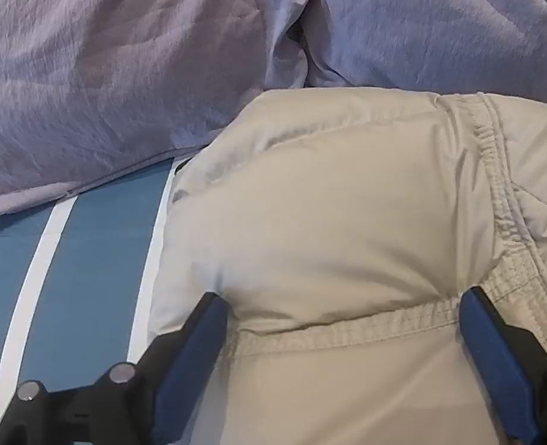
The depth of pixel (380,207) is 12 cm.
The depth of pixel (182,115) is 30 cm.
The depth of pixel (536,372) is 6 cm.
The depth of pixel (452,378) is 9 cm.
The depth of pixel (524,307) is 10 cm.
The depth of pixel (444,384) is 9 cm.
